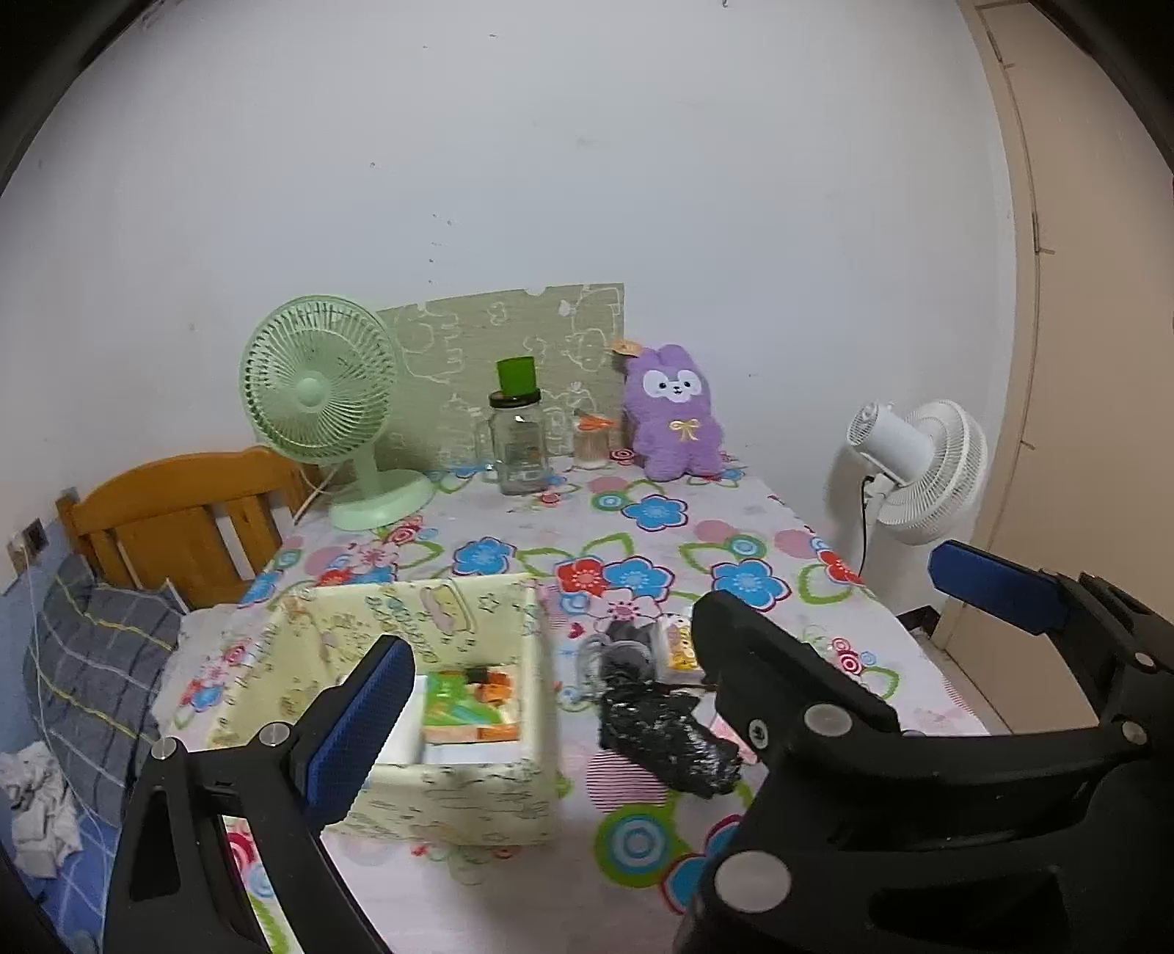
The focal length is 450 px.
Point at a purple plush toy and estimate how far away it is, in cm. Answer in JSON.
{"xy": [676, 415], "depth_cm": 63.1}
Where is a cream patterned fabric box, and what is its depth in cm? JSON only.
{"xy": [470, 800], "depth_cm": 17.4}
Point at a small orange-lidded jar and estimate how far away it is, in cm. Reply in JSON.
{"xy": [591, 441], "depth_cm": 67.6}
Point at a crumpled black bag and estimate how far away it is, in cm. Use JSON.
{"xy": [661, 742], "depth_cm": 25.2}
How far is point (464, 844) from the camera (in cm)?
20.3
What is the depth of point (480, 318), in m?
0.644
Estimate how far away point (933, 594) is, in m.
1.146
